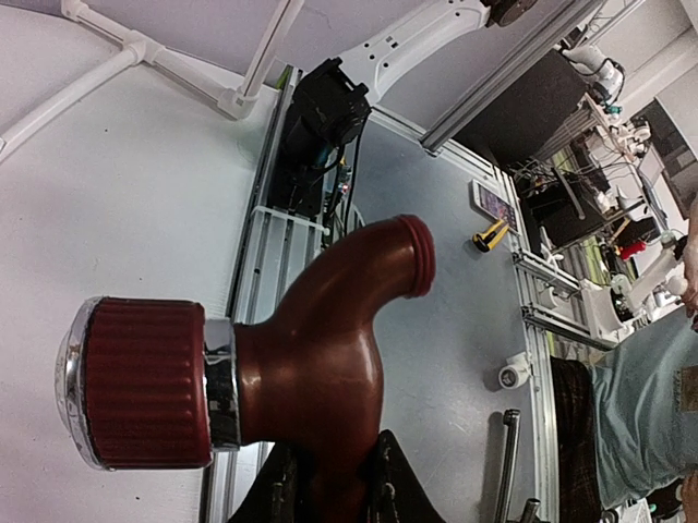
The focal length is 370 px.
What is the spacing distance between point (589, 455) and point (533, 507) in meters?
0.426

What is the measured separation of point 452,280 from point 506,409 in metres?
0.225

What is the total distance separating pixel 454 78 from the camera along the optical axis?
573 mm

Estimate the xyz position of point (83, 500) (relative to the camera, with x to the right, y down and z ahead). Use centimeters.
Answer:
(-22.7, 21.7, 22.3)

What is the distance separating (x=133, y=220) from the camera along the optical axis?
14.27 inches

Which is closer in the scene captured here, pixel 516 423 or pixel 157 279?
pixel 157 279

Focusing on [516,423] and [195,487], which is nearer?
[195,487]

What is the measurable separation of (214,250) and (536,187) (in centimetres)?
217.8

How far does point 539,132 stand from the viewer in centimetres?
125.2

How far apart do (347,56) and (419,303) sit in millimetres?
335

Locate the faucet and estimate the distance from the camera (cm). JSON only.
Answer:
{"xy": [311, 369], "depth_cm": 6.9}

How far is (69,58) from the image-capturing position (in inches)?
15.42

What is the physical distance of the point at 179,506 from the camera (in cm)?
26.6

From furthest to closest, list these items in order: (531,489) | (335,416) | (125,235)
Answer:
(531,489) > (125,235) > (335,416)

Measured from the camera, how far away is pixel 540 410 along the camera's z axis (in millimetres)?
547

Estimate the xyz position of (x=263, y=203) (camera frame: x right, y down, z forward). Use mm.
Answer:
(-94, -64, 448)

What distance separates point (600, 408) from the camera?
0.688 meters

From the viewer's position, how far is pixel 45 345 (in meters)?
0.264
